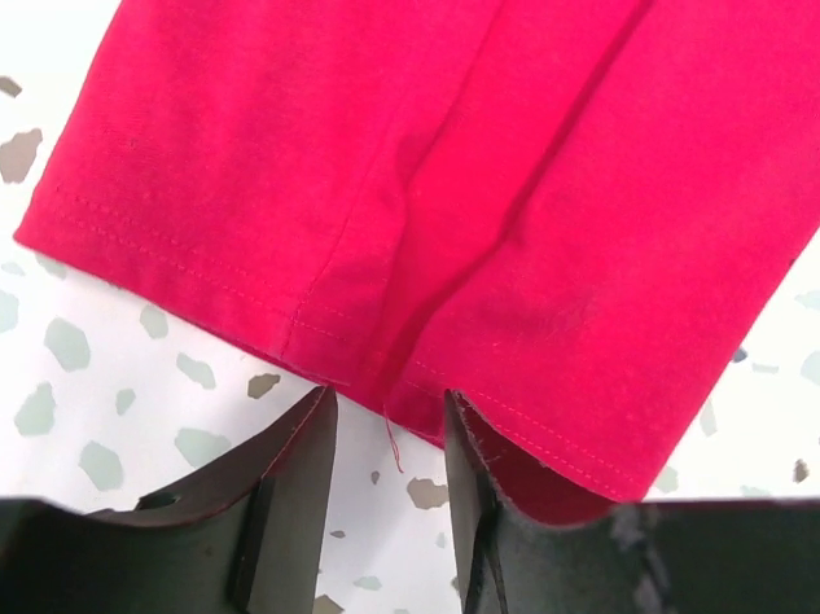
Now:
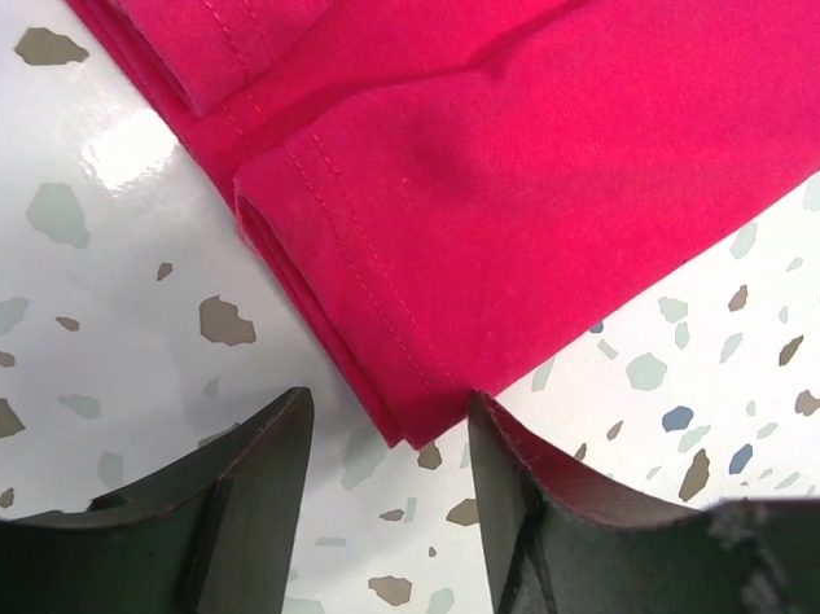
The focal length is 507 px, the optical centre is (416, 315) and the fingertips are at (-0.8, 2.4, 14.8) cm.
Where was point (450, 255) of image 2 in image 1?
[564, 373]
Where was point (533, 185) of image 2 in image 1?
[598, 291]
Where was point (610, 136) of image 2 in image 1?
[642, 219]
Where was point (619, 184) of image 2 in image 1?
[676, 244]
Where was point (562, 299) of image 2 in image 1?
[682, 356]
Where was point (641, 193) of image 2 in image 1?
[704, 236]
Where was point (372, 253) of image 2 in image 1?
[500, 404]
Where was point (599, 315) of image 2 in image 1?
[726, 351]
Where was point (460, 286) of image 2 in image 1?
[586, 390]
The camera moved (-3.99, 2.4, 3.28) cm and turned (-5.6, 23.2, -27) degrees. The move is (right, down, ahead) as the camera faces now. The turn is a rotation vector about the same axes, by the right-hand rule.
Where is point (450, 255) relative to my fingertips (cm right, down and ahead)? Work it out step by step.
In image 1: (564, 373)
Lens distortion: small
Without the rotation = (564, 373) rotated by (5.6, -23.2, 27) degrees = (332, 335)
Parallax in x = 332 − 450 = -118 px
Pixels from centre = 332 − 416 = -84 px
Depth = (focal length × move right − pixels from centre × move ahead) ÷ parallax = (507 × (-3.99) − (-84) × 3.28) ÷ (-118) = (-2022.93 − (-275.52)) ÷ (-118) = -1747.41 ÷ (-118) = 14.8 cm
Right of the camera = (x − centre x) × depth ÷ focal length = (450 − 416) × 14.8 ÷ 507 = 1.0 cm
Down from the camera = (y − centre y) × depth ÷ focal length = (255 − 315) × 14.8 ÷ 507 = -1.8 cm
Offset = (right, down, depth) − fingertips = (1.0, -1.8, 14.8) − (-0.8, 2.4, 14.8) = (1.8, -4.2, 0.0) cm
Between the fingers? no
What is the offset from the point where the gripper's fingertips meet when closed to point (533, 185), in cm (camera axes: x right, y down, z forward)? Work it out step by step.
In image 1: (598, 291)
Lens distortion: small
Without the rotation = (598, 291) rotated by (5.6, -23.2, 27) degrees = (396, 279)
Parallax in x = 396 − 533 = -137 px
Pixels from centre = 396 − 416 = -20 px
Depth = (focal length × move right − pixels from centre × move ahead) ÷ parallax = (507 × (-3.99) − (-20) × 3.28) ÷ (-137) = (-2022.93 − (-65.6)) ÷ (-137) = -1957.33 ÷ (-137) = 14.3 cm
Right of the camera = (x − centre x) × depth ÷ focal length = (533 − 416) × 14.3 ÷ 507 = 3.3 cm
Down from the camera = (y − centre y) × depth ÷ focal length = (185 − 315) × 14.3 ÷ 507 = -3.7 cm
Offset = (right, down, depth) − fingertips = (3.3, -3.7, 14.3) − (-0.8, 2.4, 14.8) = (4.1, -6.1, -0.5) cm
Between the fingers? no
